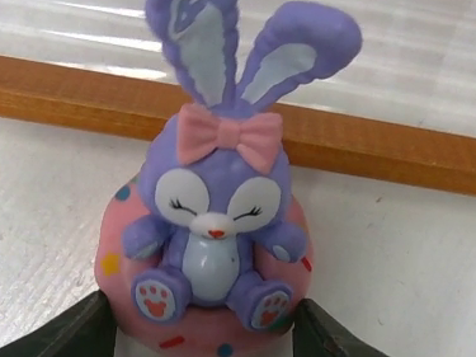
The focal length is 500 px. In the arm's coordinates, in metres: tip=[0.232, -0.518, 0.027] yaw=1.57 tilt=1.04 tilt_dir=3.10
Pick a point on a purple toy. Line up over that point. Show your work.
Purple toy: at (215, 174)
Where the gripper would land: (202, 308)
Gap right in the picture ≈ 0.000 m
Gap up in the picture ≈ 0.025 m
Picture right, in the arm's axes = (cos(yaw), sin(yaw)) = (cos(1.57), sin(1.57)) = (0.001, 1.000)
Picture up, in the arm's axes = (-sin(yaw), cos(yaw)) = (-1.000, 0.001)
Move = gap right × picture right + gap up × picture up = 0.000 × (0.001, 1.000) + 0.025 × (-1.000, 0.001) = (-0.025, 0.000) m
New position = tip + move = (0.232, -0.518) + (-0.025, 0.000) = (0.207, -0.518) m
Distance to move = √((-0.025)² + 0.000²) = 0.025 m
Lined up before the move (within 0.02 m)? 0.025 ≥ 0.02, so no
